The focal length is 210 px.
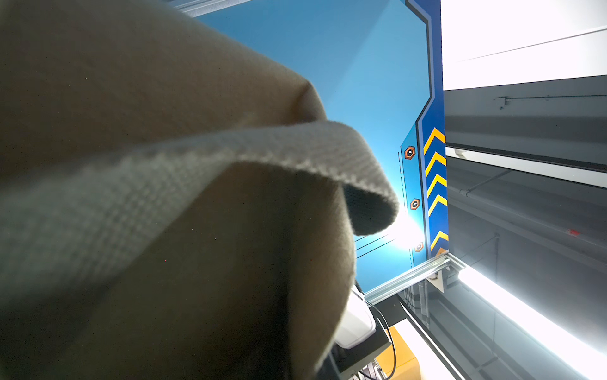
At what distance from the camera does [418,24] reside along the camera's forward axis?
0.611 metres

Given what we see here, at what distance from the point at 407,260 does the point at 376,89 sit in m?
0.649

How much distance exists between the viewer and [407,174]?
0.755 metres

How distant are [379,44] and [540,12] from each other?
4.313 feet

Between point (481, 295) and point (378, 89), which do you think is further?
point (481, 295)

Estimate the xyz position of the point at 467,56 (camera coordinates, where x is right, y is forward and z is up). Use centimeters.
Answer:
(126.6, 156.6, 90.2)

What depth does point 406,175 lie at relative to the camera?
758mm

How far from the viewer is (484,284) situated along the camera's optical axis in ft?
2.484

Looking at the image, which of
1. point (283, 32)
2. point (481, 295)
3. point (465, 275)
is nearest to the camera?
point (283, 32)

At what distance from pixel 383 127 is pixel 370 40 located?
23.3 cm

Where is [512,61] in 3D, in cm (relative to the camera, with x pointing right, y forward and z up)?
(137.5, 134.8, 74.4)

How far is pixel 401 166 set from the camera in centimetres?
73.9

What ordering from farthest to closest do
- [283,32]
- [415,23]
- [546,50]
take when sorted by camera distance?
[546,50] → [415,23] → [283,32]

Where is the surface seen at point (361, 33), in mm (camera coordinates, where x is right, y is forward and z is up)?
(177, 579, 392)

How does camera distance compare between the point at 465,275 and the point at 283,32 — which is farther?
the point at 465,275

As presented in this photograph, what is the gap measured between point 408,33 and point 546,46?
1.257 metres

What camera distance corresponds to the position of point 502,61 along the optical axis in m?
1.394

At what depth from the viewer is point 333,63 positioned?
1.917ft

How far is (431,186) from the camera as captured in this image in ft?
2.621

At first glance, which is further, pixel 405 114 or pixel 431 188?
pixel 431 188

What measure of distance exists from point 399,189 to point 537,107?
238.2 cm

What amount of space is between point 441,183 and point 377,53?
51.7cm

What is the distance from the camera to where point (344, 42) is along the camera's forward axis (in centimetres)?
57.6
